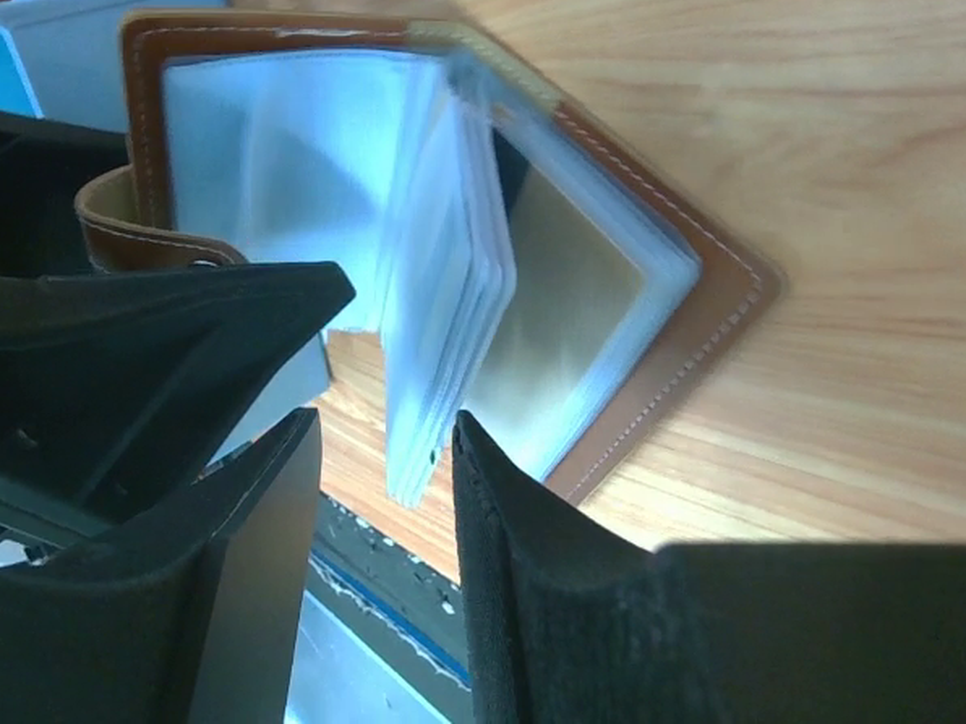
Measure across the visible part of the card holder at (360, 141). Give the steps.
Actual span ≈ 14.6 cm
Edge pixels: (130, 16), (646, 429)
Span in the image = √((646 − 130)² + (429 − 16)²) = 661 px
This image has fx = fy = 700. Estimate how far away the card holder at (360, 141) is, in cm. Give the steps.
Depth = focal length × actual span / span in the image = 700 × 14.6 / 661 = 15.5 cm
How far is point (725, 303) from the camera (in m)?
0.133
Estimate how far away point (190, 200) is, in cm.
16.7
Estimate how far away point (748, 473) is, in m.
0.147
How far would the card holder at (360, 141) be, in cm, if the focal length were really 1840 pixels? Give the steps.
Depth = focal length × actual span / span in the image = 1840 × 14.6 / 661 = 40.6 cm
